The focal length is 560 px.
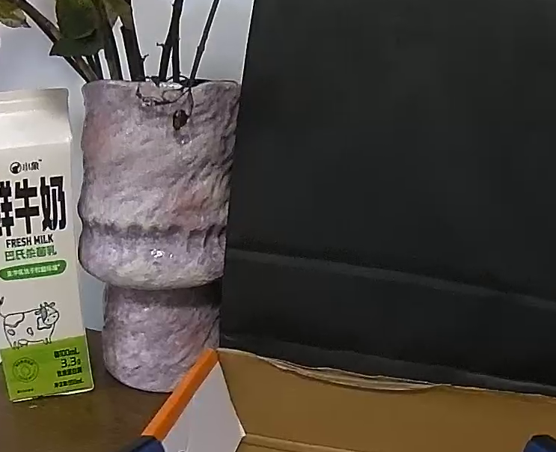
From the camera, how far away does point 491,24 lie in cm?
31.8

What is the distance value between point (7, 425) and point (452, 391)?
0.32m

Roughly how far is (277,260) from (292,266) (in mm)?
11

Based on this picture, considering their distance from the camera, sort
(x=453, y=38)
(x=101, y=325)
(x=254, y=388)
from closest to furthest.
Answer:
(x=453, y=38) < (x=254, y=388) < (x=101, y=325)

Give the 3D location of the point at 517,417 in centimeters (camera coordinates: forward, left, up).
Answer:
(32.3, -15.5, -12.2)

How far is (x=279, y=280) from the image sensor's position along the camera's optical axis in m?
0.38

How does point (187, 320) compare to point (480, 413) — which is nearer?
point (480, 413)

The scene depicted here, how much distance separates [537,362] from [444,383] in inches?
2.64

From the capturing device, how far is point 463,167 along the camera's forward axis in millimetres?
339

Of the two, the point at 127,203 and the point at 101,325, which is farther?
the point at 101,325

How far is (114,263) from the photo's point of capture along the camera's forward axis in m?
0.39

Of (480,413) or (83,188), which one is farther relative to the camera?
(83,188)

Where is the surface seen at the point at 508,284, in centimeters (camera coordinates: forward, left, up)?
(34.2, -15.0, -3.6)

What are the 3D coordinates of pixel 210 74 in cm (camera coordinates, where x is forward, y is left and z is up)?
(48.2, 6.1, 13.5)

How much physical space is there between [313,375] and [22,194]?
239 millimetres

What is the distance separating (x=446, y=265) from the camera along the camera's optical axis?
0.35 m

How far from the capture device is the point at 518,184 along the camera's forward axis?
1.078 feet

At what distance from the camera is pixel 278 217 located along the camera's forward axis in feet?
1.24

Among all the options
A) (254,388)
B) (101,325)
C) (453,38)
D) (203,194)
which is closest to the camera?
(453,38)

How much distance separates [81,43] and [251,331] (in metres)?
0.25

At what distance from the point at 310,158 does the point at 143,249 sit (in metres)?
0.13

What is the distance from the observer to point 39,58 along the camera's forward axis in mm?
520

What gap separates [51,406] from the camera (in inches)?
15.66
